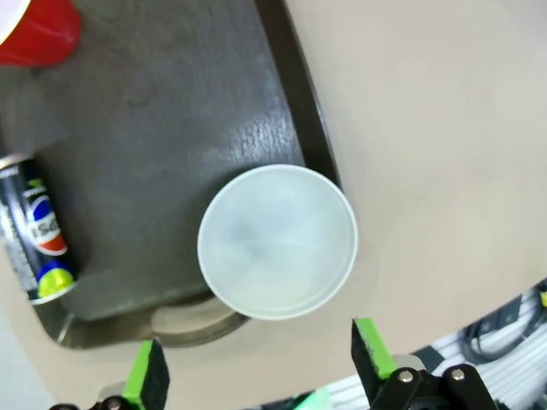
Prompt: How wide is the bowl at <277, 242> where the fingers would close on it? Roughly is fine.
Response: About 12 centimeters.

